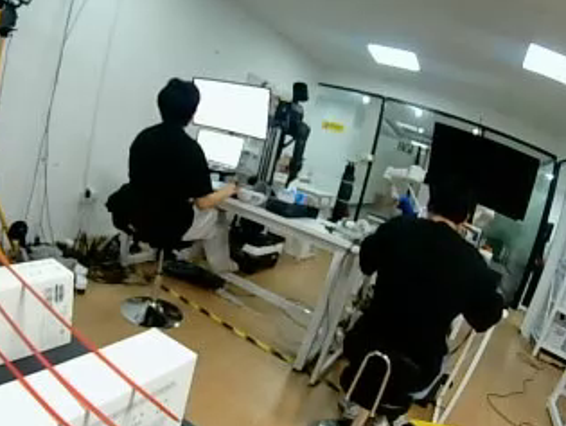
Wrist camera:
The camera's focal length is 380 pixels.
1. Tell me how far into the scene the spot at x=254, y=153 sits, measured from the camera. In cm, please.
The spot at x=254, y=153 sits about 328.9 centimeters away.
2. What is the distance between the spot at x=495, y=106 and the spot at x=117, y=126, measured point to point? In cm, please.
approx 484.8 centimeters
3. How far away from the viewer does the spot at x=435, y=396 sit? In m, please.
That's 1.928 meters.
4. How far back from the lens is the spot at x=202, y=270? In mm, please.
Roughly 2789 millimeters from the viewpoint.
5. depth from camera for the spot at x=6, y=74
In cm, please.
Its depth is about 189.6 centimeters.
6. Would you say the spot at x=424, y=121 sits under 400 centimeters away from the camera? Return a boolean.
False
